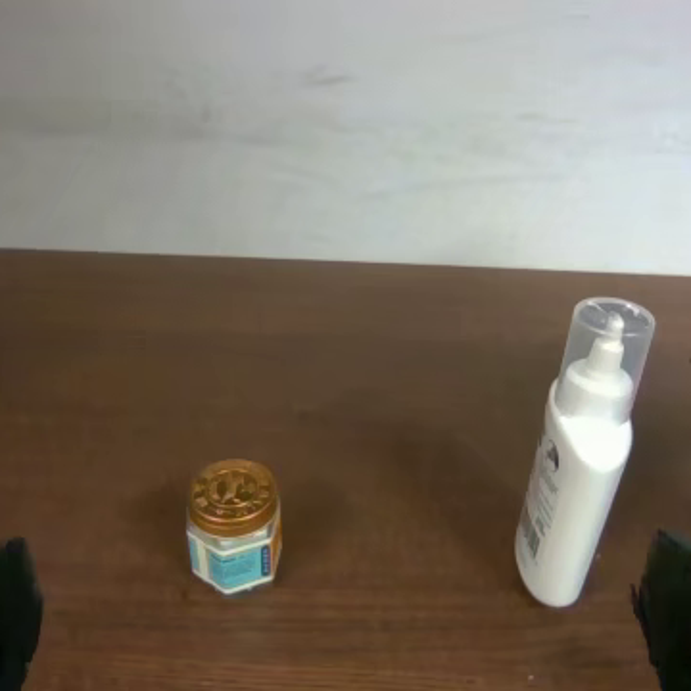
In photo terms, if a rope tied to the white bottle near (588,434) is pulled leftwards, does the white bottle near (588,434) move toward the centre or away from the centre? toward the centre
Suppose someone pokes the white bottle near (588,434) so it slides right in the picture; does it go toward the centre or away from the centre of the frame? away from the centre
